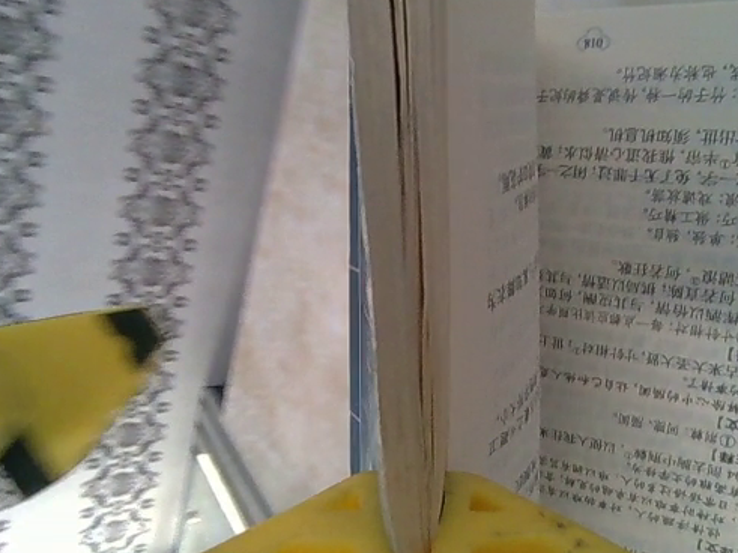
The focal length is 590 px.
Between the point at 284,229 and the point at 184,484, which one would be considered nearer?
the point at 284,229

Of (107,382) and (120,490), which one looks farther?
(120,490)

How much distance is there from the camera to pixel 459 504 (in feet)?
0.26

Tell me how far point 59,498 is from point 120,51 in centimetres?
43.2

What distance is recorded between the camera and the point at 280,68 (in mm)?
571

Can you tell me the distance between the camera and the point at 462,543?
0.227ft

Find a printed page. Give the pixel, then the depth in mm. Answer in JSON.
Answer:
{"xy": [684, 307], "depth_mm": 187}

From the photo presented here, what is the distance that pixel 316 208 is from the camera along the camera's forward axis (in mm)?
455

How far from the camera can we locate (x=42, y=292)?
535 millimetres

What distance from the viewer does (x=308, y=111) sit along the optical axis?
0.48 m

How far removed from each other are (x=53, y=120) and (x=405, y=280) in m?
0.51

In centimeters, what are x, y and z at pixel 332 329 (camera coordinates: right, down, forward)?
(-2.5, 3.8, 42.3)

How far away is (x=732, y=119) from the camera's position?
180 mm

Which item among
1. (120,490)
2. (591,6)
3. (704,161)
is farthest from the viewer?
(120,490)

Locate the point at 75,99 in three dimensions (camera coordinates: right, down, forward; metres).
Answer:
(-0.238, -0.144, 0.499)

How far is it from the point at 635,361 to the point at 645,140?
7.5cm

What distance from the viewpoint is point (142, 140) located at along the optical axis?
534 mm

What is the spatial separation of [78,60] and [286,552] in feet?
1.70
